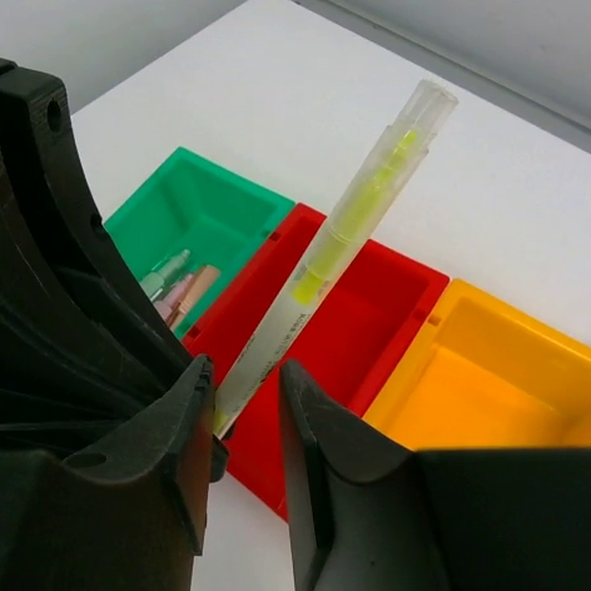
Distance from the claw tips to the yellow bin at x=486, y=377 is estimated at 26.2cm.
